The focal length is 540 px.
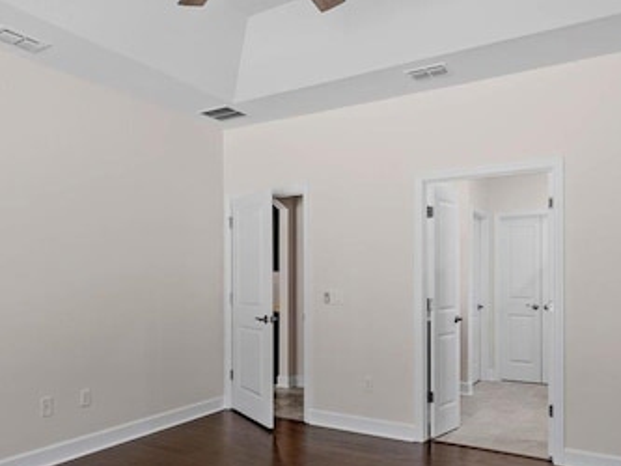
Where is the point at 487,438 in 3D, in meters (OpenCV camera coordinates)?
(1.49, 1.75, 4.55)

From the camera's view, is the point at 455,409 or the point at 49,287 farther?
the point at 455,409

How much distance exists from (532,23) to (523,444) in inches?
123

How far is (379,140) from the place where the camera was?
4825 mm

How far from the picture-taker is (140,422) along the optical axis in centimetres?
448

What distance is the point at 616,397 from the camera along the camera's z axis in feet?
12.3

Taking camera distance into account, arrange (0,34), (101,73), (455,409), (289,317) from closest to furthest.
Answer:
(0,34), (101,73), (455,409), (289,317)

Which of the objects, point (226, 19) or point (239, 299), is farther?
point (239, 299)

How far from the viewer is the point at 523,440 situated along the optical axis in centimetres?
447

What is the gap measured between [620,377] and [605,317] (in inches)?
16.2

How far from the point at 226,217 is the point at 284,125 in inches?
43.2

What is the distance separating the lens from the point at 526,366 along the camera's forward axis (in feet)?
23.4

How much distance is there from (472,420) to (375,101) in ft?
10.2

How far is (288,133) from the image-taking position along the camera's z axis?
17.4 ft

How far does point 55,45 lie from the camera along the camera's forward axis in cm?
365

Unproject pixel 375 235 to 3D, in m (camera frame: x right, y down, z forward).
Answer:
(0.56, 0.04, 4.80)

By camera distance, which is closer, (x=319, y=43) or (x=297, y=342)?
(x=319, y=43)

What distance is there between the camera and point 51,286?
392 cm

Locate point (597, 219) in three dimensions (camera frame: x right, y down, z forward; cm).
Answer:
(198, -8, 391)

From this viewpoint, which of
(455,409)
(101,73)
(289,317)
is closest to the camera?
(101,73)

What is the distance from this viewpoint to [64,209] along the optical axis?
4.08 meters

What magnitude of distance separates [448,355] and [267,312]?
1677mm

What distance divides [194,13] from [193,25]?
0.10m
